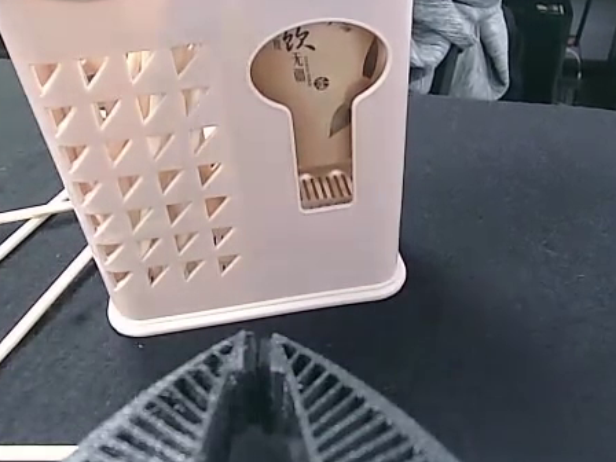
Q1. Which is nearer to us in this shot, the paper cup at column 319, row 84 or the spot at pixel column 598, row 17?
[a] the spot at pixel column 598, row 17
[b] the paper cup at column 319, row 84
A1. [b] the paper cup at column 319, row 84

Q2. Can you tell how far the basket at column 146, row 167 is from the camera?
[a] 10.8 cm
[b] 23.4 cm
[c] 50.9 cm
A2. [b] 23.4 cm

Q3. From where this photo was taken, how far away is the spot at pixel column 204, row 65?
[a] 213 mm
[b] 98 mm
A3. [a] 213 mm

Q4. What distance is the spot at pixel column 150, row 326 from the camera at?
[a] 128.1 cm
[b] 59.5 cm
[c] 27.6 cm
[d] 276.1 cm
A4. [c] 27.6 cm

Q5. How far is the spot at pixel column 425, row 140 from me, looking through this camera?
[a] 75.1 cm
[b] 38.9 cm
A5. [b] 38.9 cm

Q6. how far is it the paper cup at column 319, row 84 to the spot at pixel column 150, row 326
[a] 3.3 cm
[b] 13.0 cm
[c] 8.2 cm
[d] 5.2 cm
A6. [b] 13.0 cm

